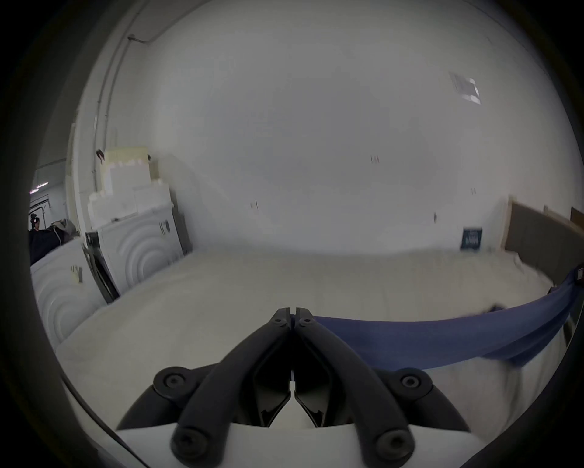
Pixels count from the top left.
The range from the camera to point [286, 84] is 67.1 centimeters.
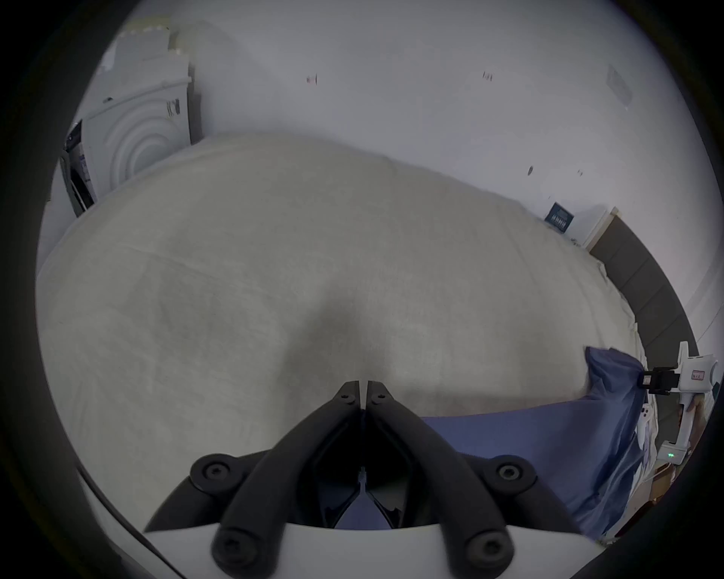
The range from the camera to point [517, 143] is 58.4 centimeters.
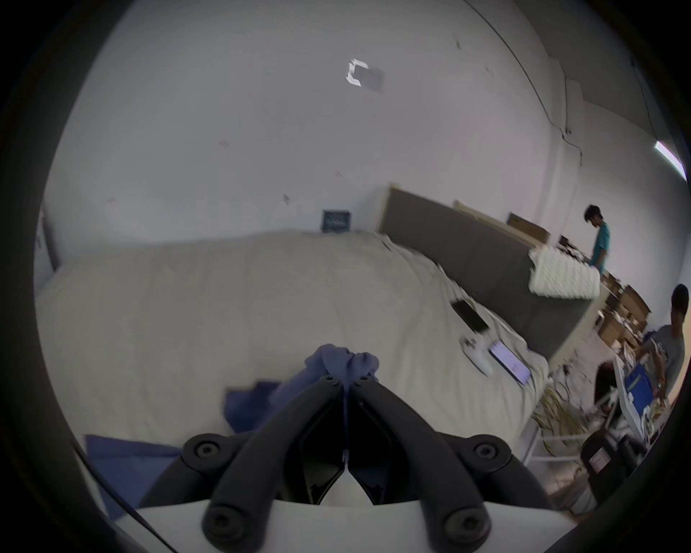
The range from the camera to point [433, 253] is 85.4 centimeters.
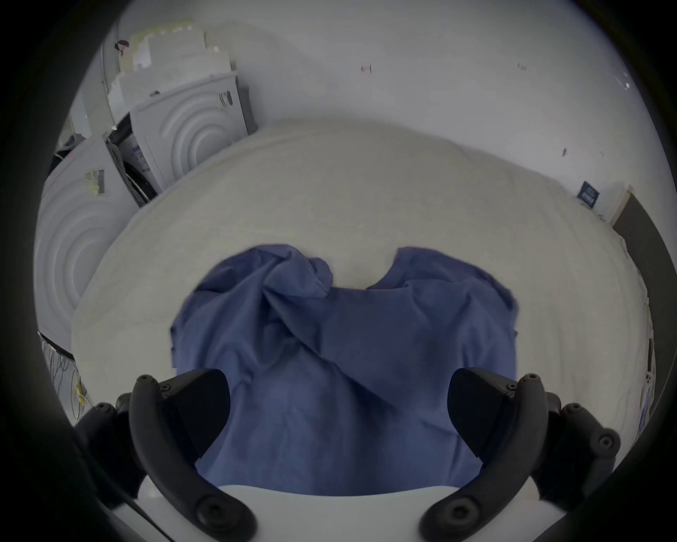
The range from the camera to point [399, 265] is 22.1 centimeters.
